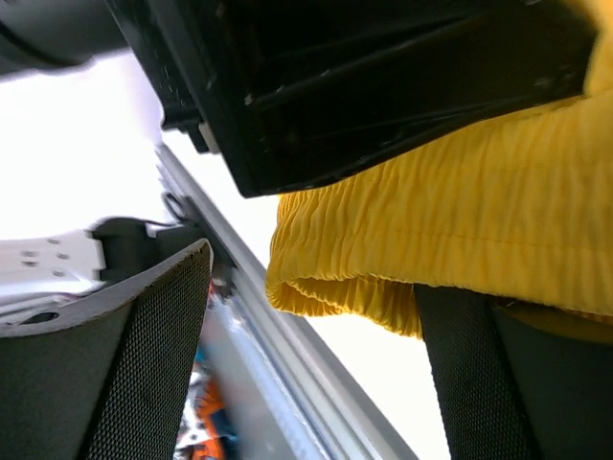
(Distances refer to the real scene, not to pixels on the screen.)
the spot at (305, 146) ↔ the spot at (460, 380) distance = 7.2cm
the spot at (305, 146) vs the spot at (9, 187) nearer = the spot at (305, 146)
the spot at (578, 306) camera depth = 7.5cm
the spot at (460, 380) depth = 9.7cm
